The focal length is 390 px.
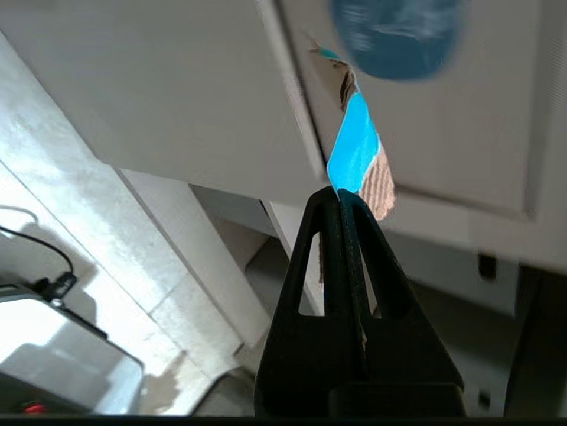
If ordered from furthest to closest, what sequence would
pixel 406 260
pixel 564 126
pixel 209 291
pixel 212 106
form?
pixel 209 291, pixel 406 260, pixel 212 106, pixel 564 126

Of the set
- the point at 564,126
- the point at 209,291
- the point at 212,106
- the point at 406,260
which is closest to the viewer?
the point at 564,126

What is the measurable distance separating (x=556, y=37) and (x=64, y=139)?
75.0cm

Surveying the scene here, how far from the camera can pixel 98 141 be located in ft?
2.271

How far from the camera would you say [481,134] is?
0.251m

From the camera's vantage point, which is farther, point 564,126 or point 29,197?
point 29,197

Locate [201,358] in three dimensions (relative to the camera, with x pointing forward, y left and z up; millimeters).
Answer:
(1087, 232, -411)

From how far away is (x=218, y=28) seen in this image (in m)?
0.333

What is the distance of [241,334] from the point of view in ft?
3.735

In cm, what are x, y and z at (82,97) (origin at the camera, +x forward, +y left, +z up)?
(60.3, 30.9, 17.7)

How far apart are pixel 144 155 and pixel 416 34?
0.480 meters

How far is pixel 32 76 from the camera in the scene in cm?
65.5

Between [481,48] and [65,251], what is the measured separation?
2.557ft

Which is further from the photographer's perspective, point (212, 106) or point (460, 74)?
point (212, 106)

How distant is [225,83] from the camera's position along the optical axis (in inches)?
14.82

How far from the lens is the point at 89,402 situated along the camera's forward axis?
0.600 meters

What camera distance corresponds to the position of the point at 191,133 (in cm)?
47.6

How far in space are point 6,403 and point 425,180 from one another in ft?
1.950

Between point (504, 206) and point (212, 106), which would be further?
point (212, 106)

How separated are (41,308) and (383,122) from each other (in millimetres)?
497

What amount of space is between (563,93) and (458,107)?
62 mm

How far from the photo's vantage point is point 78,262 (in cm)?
78.0

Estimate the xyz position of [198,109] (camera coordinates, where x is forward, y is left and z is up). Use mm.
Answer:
(434, 94, 115)
